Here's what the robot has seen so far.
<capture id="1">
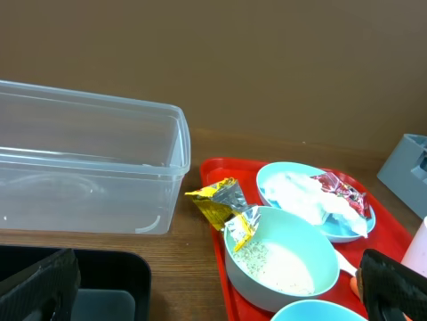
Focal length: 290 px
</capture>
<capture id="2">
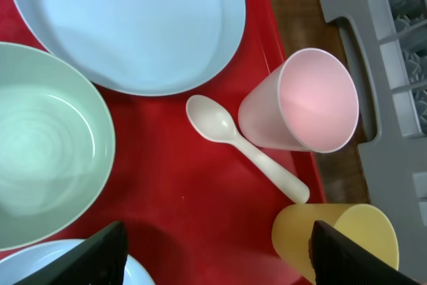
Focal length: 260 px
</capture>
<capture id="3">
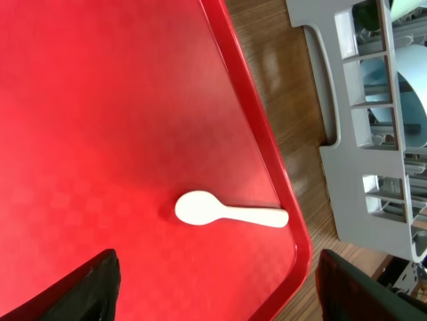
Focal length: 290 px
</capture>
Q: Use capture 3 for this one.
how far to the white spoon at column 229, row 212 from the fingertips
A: 20.8 centimeters in a straight line.
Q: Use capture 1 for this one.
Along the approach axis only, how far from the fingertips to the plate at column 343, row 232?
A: 23.5 centimeters forward.
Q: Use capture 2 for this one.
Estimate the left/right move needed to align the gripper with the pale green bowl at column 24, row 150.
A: It comes to 14.4 centimeters to the left.
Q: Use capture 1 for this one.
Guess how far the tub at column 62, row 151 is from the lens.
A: The tub at column 62, row 151 sits about 41.8 centimeters away.
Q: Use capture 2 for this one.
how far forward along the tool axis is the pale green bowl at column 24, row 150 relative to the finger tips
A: About 9.4 centimeters along the axis.
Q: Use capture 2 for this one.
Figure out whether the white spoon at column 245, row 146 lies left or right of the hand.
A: Right, I think.
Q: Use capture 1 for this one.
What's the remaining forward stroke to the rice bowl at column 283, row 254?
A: Roughly 18.4 centimeters ahead of the tips.
